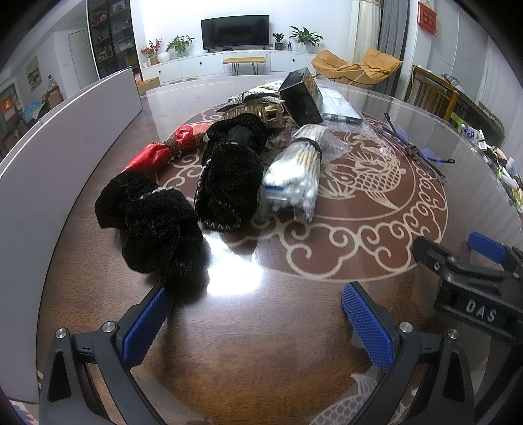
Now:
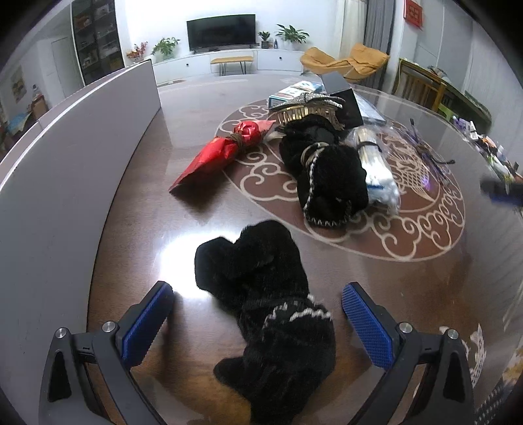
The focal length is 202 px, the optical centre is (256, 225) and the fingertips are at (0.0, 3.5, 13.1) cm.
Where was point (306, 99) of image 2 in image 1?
[243, 97]
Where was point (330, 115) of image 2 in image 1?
[266, 114]
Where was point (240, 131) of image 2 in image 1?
[175, 136]
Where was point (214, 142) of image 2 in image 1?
[146, 147]
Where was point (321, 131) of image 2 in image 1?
[239, 130]
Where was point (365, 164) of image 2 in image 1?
[279, 162]
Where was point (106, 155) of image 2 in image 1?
[78, 158]
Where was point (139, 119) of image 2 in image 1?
[116, 123]
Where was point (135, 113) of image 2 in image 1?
[112, 119]
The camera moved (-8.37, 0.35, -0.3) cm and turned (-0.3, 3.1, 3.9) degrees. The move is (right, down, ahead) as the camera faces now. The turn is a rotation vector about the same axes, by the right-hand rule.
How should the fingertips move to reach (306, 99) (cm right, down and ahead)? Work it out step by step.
Same point in image 1: (243, 97)
Lens distortion: too large to triangulate
Depth ≈ 17.7 cm
Right of the camera ≈ 5.2 cm
Down from the camera ≈ -13.3 cm
From the fingertips = (right, down, depth) − fingertips = (5.2, -13.3, 17.7) − (0.0, 3.5, 13.1) = (5.2, -16.8, 4.6) cm
Between the fingers? no
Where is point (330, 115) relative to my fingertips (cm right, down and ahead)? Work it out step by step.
Same point in image 1: (266, 114)
Lens distortion: too large to triangulate
Depth ≈ 17.6 cm
Right of the camera ≈ 7.6 cm
Down from the camera ≈ -11.4 cm
From the fingertips = (right, down, depth) − fingertips = (7.6, -11.4, 17.6) − (0.0, 3.5, 13.1) = (7.6, -14.9, 4.5) cm
Between the fingers? no
